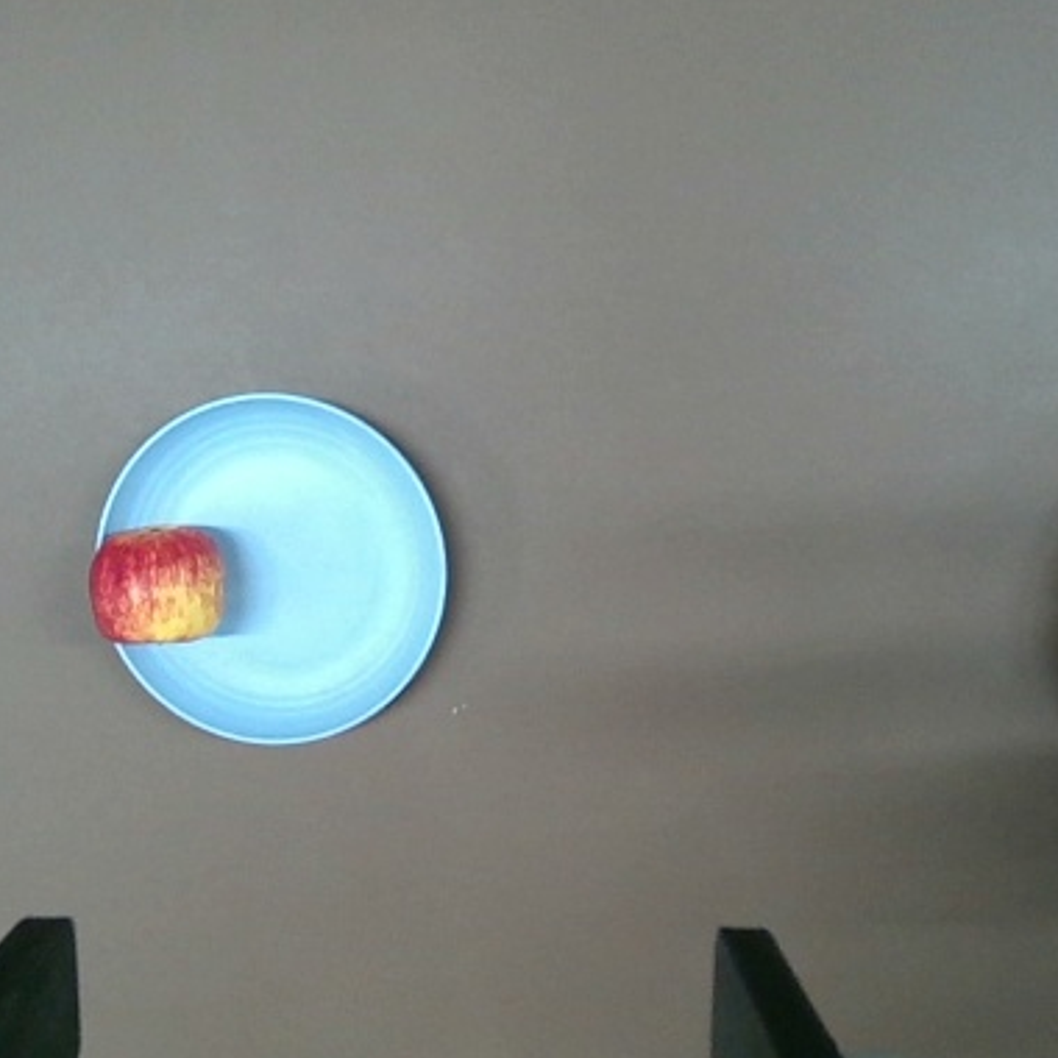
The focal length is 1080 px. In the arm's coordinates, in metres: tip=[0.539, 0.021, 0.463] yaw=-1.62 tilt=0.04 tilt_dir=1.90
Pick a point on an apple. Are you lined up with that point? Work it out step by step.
Apple: pixel (157, 577)
Going straight down, the gripper lands at: (480, 605)
Offset right in the image ≈ -0.168 m
Offset up in the image ≈ 0.027 m
Image right, in the arm's axes = (cos(yaw), sin(yaw)) = (cos(-1.62), sin(-1.62)) = (-0.049, -0.999)
Image up, in the arm's axes = (-sin(yaw), cos(yaw)) = (0.999, -0.049)
Move = offset right × image right + offset up × image up = -0.168 × (-0.049, -0.999) + 0.027 × (0.999, -0.049) = (0.035, 0.167) m
Goal = tip + move = (0.539, 0.021) + (0.035, 0.167) = (0.574, 0.188) m
Length of the move = √(0.035² + 0.167²) = 0.171 m
Lined up (within 0.02 m)? 0.171 ≥ 0.02, so no
